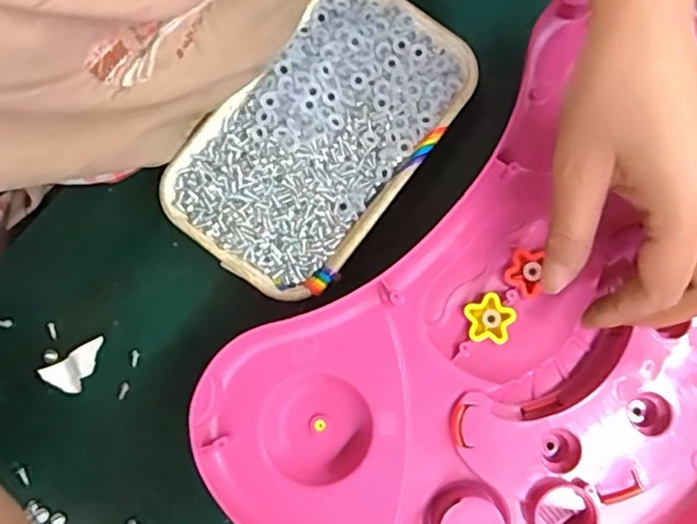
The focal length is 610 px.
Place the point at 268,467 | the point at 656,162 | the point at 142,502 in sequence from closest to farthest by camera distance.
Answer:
the point at 656,162 → the point at 268,467 → the point at 142,502

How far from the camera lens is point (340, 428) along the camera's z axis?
320 millimetres

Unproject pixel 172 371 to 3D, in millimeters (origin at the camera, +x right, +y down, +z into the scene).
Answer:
(-97, 61, 345)

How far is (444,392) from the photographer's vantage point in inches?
11.89

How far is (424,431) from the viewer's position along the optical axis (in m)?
0.30

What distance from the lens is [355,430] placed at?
0.32 meters

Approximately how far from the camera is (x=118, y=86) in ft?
0.78

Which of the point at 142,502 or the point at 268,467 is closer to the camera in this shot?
the point at 268,467

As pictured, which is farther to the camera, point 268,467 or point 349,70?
point 349,70

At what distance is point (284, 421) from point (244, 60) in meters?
0.18

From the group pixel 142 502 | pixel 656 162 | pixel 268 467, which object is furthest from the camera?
pixel 142 502

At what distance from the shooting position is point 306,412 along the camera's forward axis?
32.0cm

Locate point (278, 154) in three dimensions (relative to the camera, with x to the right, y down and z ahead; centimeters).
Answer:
(-3.7, -5.8, 33.8)

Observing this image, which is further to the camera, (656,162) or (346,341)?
(346,341)

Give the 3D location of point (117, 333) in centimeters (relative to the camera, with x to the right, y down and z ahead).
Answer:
(-12.7, 4.0, 34.8)

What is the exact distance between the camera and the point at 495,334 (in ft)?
1.03

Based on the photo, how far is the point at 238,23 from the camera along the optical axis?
285mm

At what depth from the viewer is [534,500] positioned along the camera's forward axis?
291 mm

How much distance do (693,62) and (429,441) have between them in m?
0.21

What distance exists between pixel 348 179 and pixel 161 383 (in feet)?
0.50

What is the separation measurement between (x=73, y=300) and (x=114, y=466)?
0.09 meters

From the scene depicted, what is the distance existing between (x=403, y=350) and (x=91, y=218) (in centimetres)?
19.5

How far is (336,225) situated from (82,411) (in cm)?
17.1
